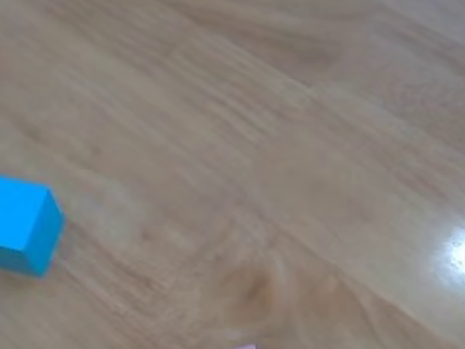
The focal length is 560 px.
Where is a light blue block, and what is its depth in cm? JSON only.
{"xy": [12, 222], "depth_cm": 22.1}
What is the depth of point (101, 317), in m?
0.236
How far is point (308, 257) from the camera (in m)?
0.248
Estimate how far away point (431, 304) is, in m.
0.239
